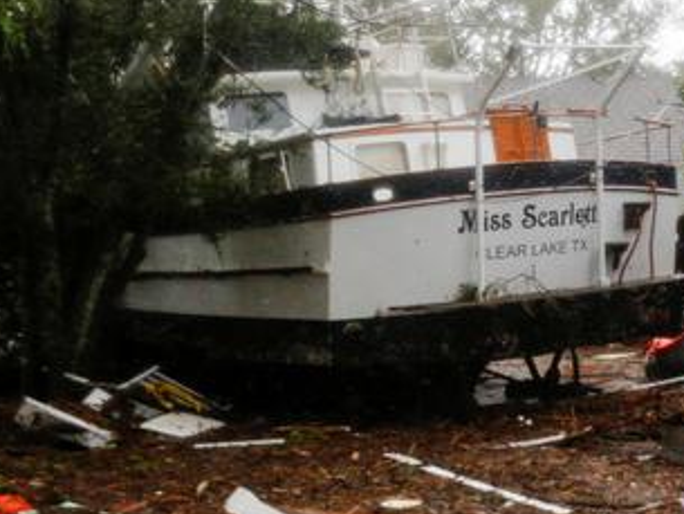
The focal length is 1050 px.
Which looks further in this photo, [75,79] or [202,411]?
[202,411]

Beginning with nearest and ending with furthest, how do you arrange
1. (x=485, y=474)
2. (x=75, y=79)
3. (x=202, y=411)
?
(x=485, y=474) → (x=75, y=79) → (x=202, y=411)

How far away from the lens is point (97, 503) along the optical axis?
580 cm

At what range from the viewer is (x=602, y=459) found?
7034mm

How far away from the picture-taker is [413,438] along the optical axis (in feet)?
26.3

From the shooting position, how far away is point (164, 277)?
1061cm

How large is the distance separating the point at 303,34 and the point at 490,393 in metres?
4.08

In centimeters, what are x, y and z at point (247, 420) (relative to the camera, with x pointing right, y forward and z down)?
(-84, 937, 147)

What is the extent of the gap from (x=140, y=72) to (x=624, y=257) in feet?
13.9

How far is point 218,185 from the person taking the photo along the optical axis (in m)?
8.65

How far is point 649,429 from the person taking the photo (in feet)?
25.2

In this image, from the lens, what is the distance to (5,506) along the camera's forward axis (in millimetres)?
5216

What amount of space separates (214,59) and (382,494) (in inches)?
160

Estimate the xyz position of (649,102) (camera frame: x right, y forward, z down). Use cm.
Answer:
(990, 3401, -497)

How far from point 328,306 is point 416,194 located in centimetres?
108

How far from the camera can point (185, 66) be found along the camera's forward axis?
27.9 feet

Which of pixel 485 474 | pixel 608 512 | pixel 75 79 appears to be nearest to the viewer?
pixel 608 512

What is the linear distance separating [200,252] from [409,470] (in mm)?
3834

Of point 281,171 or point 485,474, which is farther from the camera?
point 281,171

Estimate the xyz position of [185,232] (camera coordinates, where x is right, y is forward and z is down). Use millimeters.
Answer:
(-1461, 9876, -224)

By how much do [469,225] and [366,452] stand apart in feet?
6.31

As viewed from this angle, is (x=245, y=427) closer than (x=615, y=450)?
No

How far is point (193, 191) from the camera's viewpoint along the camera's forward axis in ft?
27.9
